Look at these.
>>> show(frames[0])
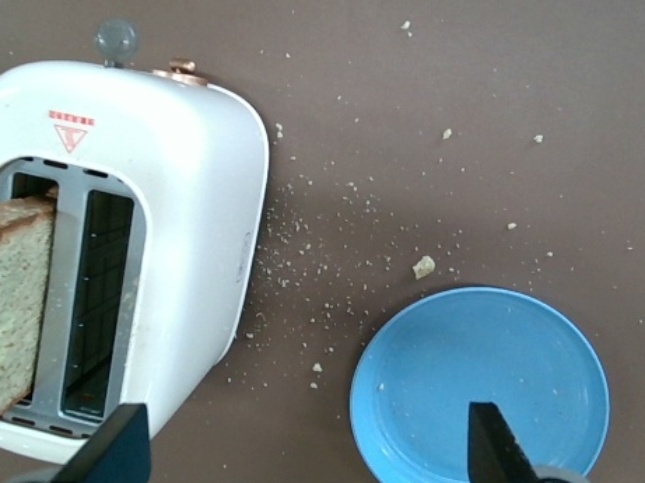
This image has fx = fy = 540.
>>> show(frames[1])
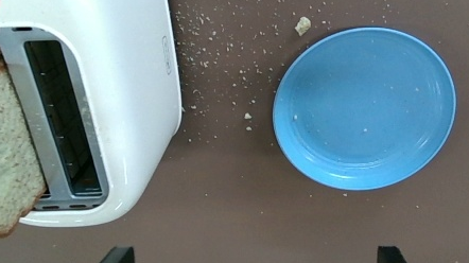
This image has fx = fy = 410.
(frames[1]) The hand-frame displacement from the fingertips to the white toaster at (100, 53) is 11 centimeters to the left, 8 centimeters up and 12 centimeters forward.
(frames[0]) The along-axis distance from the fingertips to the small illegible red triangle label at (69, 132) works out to 11 centimeters.
